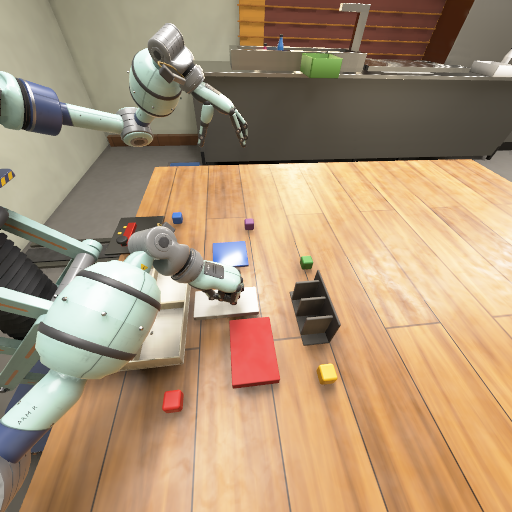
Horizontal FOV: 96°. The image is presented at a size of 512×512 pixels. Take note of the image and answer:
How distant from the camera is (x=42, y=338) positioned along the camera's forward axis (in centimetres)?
25.3

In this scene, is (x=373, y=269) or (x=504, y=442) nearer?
(x=504, y=442)

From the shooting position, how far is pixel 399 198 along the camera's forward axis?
91.4 cm

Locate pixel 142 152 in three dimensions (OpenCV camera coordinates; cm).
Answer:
(-143.0, -130.4, 288.2)

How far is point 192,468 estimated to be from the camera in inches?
14.01

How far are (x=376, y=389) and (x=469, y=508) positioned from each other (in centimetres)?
17.4

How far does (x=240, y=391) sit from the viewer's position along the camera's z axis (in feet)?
1.412

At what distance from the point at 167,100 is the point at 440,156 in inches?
141.40

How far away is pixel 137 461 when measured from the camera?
0.360 meters

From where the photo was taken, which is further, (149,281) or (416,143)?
(416,143)

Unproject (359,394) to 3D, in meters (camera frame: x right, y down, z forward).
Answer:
(0.196, 0.262, 0.433)

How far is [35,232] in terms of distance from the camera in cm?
55.6

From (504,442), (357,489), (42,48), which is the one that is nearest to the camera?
(357,489)

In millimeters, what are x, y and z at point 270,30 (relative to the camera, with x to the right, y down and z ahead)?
(151, -2342, 2376)

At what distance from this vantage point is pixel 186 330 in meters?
0.505

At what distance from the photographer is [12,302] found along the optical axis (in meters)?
0.454

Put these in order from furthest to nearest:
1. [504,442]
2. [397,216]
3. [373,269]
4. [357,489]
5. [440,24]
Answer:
1. [440,24]
2. [397,216]
3. [373,269]
4. [504,442]
5. [357,489]

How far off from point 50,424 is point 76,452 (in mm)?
178

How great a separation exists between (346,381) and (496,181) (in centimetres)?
123.4

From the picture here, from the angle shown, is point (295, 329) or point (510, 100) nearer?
point (295, 329)

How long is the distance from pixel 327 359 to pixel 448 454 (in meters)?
0.225

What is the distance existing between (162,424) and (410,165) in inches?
54.62

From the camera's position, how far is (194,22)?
231.1cm
